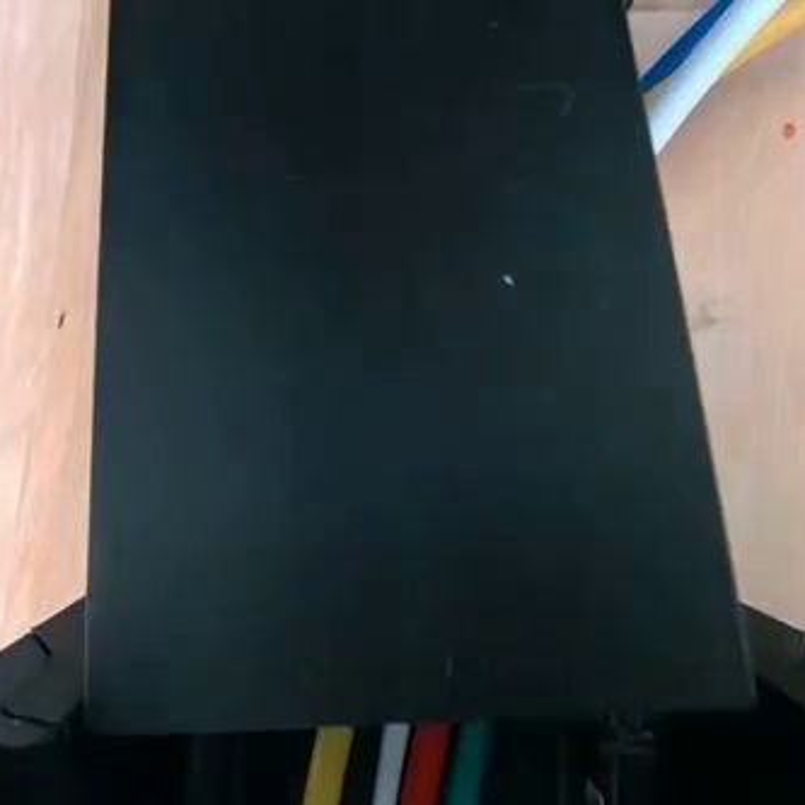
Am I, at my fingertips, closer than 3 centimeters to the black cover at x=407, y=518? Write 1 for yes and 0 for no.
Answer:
0
